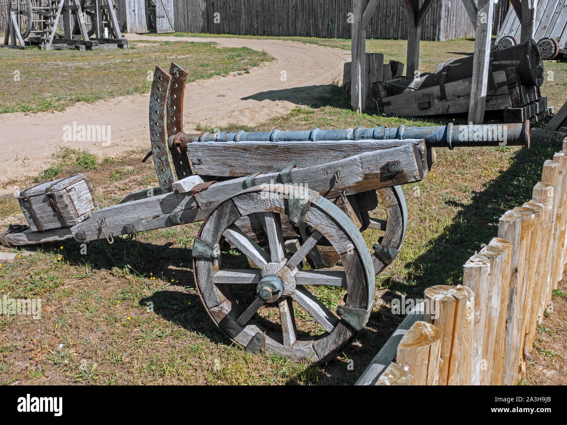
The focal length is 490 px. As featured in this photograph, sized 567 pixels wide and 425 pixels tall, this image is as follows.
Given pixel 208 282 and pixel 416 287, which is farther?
pixel 416 287

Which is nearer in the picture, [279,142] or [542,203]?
[542,203]

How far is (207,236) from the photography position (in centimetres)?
308

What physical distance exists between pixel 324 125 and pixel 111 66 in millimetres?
8696

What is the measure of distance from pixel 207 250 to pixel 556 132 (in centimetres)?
672

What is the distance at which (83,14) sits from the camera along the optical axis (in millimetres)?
21027

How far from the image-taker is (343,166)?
10.1 feet

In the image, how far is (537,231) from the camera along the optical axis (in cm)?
264

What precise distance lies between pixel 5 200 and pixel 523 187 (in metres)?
6.23

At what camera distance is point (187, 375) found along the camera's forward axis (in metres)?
3.02

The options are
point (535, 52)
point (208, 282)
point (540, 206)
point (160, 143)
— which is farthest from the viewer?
point (535, 52)

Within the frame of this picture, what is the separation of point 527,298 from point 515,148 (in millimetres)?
5610

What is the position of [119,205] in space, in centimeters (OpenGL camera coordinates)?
(-127, 5, -379)

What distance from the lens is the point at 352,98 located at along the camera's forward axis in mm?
9858

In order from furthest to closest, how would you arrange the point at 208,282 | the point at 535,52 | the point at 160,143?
the point at 535,52
the point at 160,143
the point at 208,282

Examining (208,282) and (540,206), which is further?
(208,282)

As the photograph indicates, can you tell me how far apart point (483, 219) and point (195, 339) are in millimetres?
3292

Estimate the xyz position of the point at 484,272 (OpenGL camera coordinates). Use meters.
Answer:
(0.83, -0.25, -2.01)

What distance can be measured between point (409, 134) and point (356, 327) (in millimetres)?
1252

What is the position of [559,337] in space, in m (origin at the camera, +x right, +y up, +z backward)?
(1.80, -0.82, -3.19)

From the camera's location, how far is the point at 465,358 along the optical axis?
1967mm

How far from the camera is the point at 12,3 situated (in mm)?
20844

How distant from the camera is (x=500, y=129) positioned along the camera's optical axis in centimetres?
286
